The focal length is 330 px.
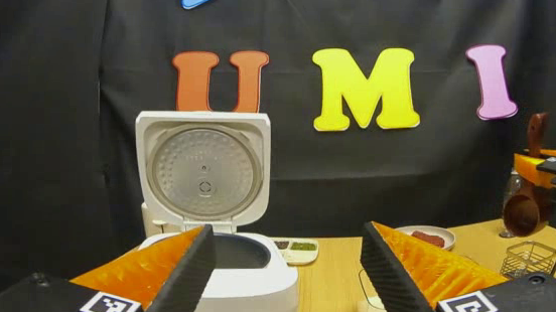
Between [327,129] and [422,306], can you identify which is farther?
[327,129]

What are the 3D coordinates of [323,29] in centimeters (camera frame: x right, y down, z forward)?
(15.0, -46.9, 97.1)

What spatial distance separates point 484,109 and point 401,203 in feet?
1.533

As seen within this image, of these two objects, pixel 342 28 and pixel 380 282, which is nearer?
pixel 380 282

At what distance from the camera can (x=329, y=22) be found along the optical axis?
37.96 inches

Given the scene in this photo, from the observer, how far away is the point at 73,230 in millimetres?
849

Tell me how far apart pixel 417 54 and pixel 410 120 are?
258 millimetres

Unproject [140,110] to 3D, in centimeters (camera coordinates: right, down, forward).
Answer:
(-46.3, -15.4, 99.8)

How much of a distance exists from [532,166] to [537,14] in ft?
3.565

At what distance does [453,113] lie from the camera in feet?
3.123

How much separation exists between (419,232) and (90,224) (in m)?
1.014

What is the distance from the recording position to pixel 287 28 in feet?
3.209

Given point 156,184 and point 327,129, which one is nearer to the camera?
point 156,184

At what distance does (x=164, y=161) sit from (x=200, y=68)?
58.1 cm

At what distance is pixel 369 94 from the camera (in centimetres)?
98.5

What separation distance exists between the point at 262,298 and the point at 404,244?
24.2cm

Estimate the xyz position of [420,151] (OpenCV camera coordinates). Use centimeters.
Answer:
(46.2, -0.1, 97.8)

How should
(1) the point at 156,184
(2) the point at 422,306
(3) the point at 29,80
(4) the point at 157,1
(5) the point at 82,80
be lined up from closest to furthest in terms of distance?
(2) the point at 422,306 < (1) the point at 156,184 < (3) the point at 29,80 < (5) the point at 82,80 < (4) the point at 157,1

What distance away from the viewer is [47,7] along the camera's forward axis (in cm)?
67.1

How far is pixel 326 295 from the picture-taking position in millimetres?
598

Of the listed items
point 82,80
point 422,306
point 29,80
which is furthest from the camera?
point 82,80

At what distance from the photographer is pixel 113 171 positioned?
1021mm

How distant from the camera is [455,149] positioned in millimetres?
961
